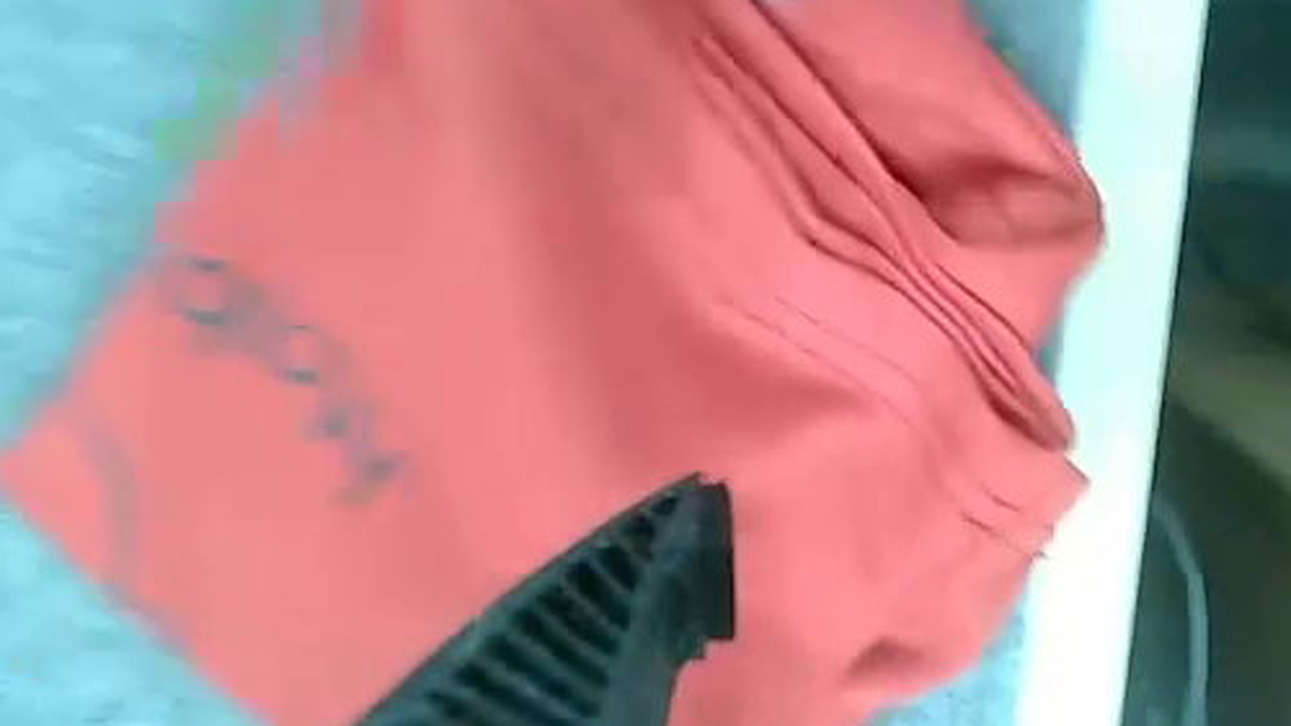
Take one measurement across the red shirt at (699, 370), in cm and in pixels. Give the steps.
Actual span ≈ 15.4 cm
Edges: (305, 81), (1013, 600)
Span in the image = √((1013 - 305)² + (600 - 81)²) = 878 px
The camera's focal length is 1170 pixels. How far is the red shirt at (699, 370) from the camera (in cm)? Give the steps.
Distance from the camera = focal length · actual span / span in the image = 1170 · 15.4 / 878 = 20.5 cm
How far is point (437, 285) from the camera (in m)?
0.21
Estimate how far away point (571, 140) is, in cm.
20.2
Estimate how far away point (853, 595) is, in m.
0.21
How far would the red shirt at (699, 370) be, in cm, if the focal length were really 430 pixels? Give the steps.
Distance from the camera = focal length · actual span / span in the image = 430 · 15.4 / 878 = 7.5 cm
